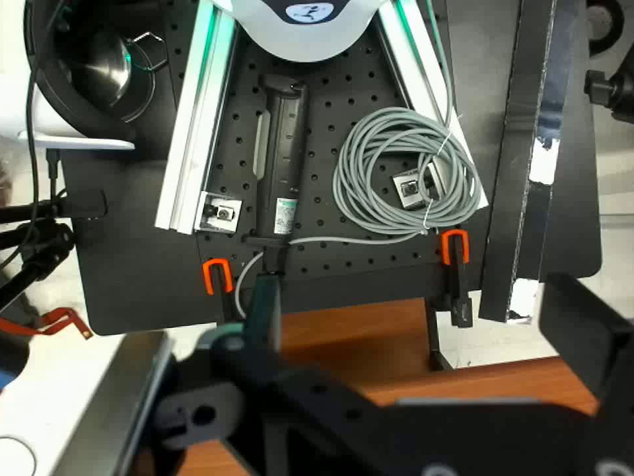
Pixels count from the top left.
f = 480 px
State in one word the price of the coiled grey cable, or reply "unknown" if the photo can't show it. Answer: Unknown
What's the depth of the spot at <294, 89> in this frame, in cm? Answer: 50.5
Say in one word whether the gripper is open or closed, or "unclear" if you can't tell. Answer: Unclear
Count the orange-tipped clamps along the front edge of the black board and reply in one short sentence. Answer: There are two orange-tipped clamps.
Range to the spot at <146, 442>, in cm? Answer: 8.8
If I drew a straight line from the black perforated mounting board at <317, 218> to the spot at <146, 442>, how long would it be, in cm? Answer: 47.0
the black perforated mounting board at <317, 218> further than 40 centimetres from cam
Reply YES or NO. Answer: YES
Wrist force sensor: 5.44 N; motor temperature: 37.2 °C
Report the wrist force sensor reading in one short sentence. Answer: The wrist force sensor reads 5.44 N.
